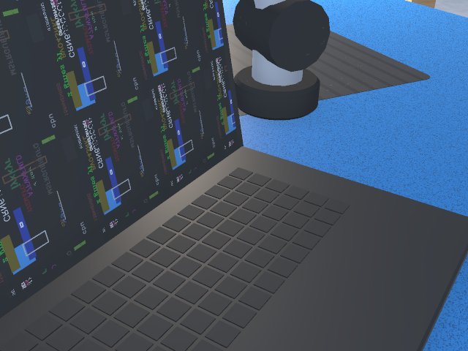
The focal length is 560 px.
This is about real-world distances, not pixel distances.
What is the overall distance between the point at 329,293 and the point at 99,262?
0.535ft

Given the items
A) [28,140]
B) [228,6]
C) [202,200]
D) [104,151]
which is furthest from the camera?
[228,6]

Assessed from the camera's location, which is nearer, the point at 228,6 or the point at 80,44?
the point at 80,44

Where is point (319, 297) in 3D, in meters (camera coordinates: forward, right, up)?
(0.376, 0.057, -0.082)

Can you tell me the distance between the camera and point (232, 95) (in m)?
0.537

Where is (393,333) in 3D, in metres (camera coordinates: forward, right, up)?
(0.350, 0.099, -0.098)

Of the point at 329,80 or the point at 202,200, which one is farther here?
the point at 329,80

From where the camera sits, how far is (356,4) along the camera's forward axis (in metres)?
1.124

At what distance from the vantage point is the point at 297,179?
1.667 ft

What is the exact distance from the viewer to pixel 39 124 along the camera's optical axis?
36.0 cm

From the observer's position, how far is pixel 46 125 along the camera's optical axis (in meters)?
0.365

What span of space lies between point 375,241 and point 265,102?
0.823 feet

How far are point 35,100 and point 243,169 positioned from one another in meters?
0.216

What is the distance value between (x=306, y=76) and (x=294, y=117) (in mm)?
61

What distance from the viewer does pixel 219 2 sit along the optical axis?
0.502m

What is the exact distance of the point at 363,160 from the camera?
0.566 metres

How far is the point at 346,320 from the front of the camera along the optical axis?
358mm
